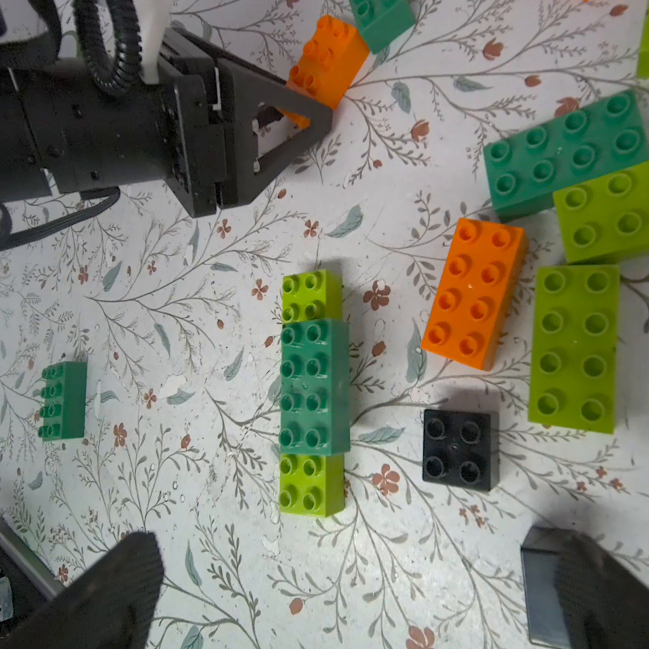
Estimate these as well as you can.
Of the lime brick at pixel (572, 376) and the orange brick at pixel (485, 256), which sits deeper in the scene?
The orange brick
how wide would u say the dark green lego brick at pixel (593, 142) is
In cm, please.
Approximately 3.1 centimeters
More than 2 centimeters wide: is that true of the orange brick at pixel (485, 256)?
Yes
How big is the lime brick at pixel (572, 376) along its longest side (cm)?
Approximately 6.3 centimeters
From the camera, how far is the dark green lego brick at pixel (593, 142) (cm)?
Approximately 17.9 centimeters
